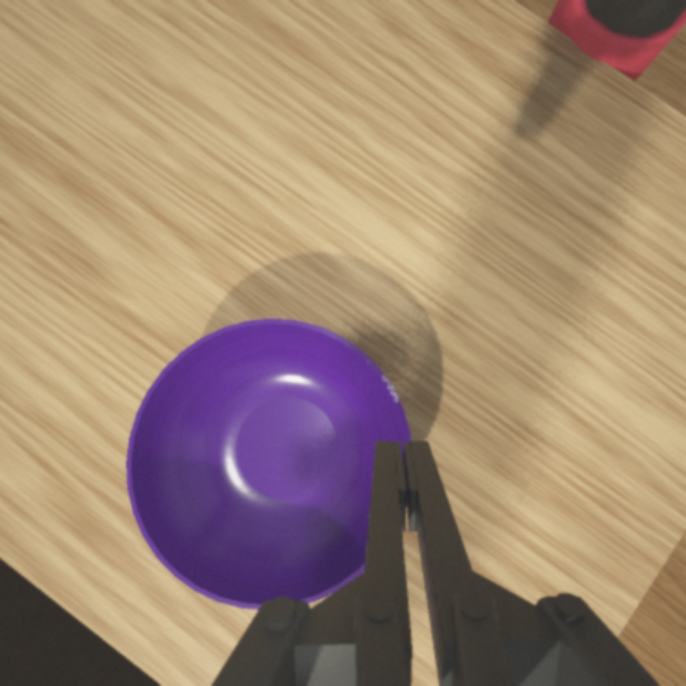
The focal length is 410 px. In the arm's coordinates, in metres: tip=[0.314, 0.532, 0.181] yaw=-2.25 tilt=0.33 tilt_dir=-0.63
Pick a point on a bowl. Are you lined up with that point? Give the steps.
Bowl: at (262, 460)
Where the gripper would land: (392, 418)
Error right in the image ≈ -0.087 m
Error up in the image ≈ -0.031 m
Image right, in the arm's axes = (cos(yaw), sin(yaw)) = (cos(-2.25), sin(-2.25)) = (-0.628, -0.778)
Image up, in the arm's axes = (-sin(yaw), cos(yaw)) = (0.778, -0.628)
Move = error right × image right + error up × image up = -0.087 × (-0.628, -0.778) + (-0.031) × (0.778, -0.628) = (0.031, 0.087) m
Goal = tip + move = (0.314, 0.532) + (0.031, 0.087) = (0.345, 0.619) m
Distance to move = √(0.031² + 0.087²) = 0.092 m
Lined up (within 0.02 m)? 0.092 ≥ 0.02, so no
